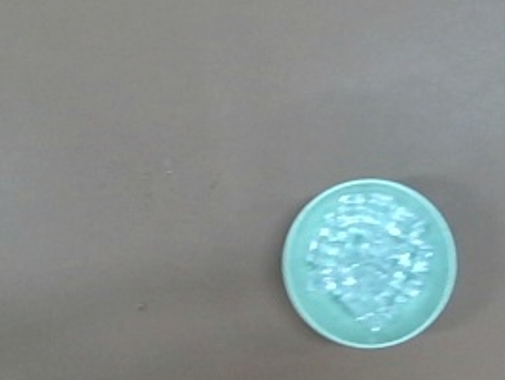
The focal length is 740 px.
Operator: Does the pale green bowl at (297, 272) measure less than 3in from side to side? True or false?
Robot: false
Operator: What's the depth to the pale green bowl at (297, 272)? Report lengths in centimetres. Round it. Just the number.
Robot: 60
